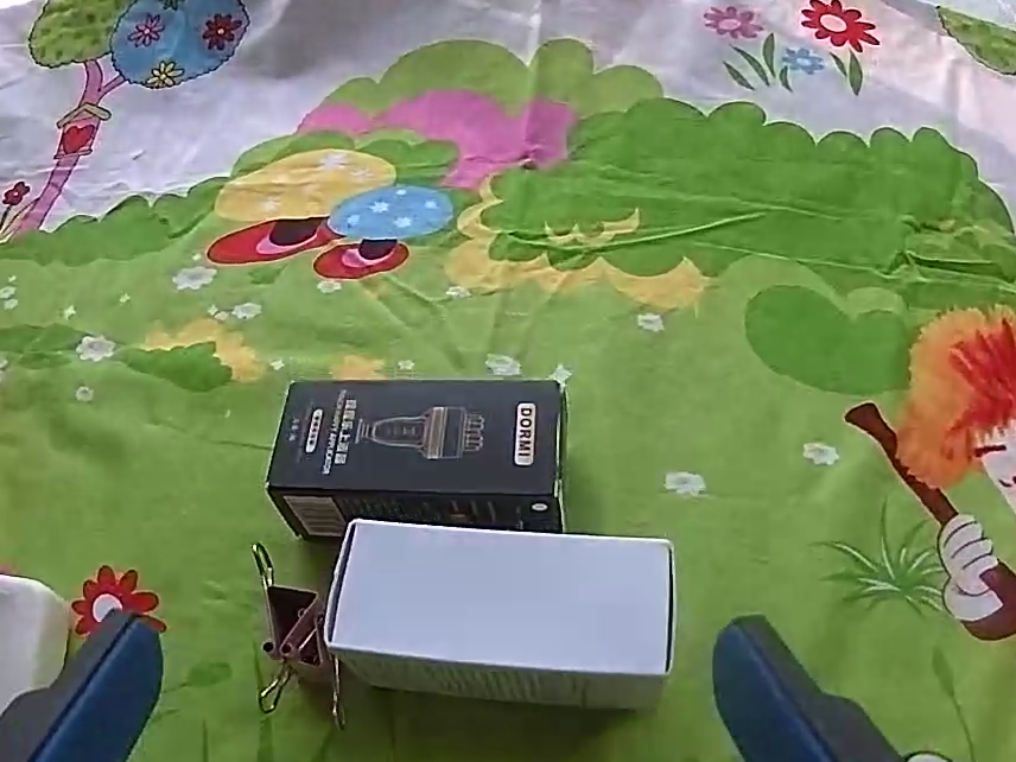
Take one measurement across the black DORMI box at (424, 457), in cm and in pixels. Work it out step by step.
Physical span ≈ 8.2 cm
Endpoints: (271, 462), (562, 453)
Span in the image = √((562 - 271)² + (462 - 453)²) = 291 px
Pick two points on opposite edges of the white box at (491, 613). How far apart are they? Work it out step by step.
Physical span ≈ 8.4 cm
Endpoints: (328, 603), (673, 626)
Span in the image = √((673 - 328)² + (626 - 603)²) = 346 px
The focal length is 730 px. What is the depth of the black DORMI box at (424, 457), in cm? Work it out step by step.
Distance = focal length × physical span / span in the image = 730 × 8.2 / 291 = 20.6 cm
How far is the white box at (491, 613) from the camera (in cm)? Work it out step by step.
Distance = focal length × physical span / span in the image = 730 × 8.4 / 346 = 17.7 cm
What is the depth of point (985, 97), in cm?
28.1
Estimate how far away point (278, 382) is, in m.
0.270
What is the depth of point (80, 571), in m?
0.235
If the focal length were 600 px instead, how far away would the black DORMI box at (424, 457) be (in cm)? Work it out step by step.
Distance = focal length × physical span / span in the image = 600 × 8.2 / 291 = 16.9 cm
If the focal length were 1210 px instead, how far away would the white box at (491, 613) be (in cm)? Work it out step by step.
Distance = focal length × physical span / span in the image = 1210 × 8.4 / 346 = 29.4 cm
